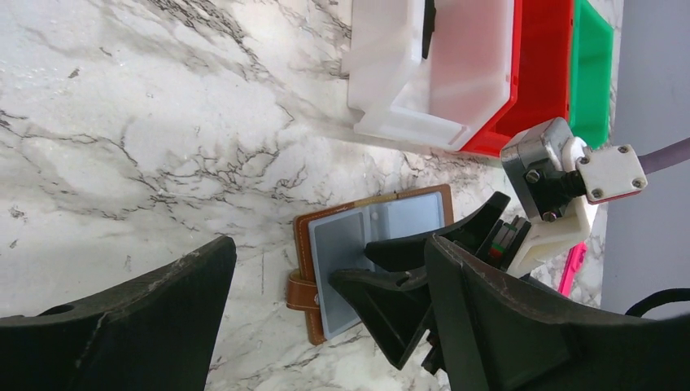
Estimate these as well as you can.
Q: Need the closer of point column 274, row 282 and point column 584, row 298 to the camera.
A: point column 274, row 282
Q: Need the closer of point column 89, row 373 and point column 233, row 91 to the camera.
A: point column 89, row 373
Q: Need the closer of point column 76, row 113 and point column 601, row 276 to the camera.
A: point column 76, row 113
Q: Find the distance between point column 413, row 208 and the camera.
A: 330 millimetres
Q: Measure point column 89, row 373 to point column 233, row 91, straight line.
A: 198 millimetres
Q: Measure point column 584, row 298 to point column 413, row 208, straight line.
A: 499 millimetres
Q: How far off is point column 76, row 113 from point column 601, row 276?
A: 831 millimetres
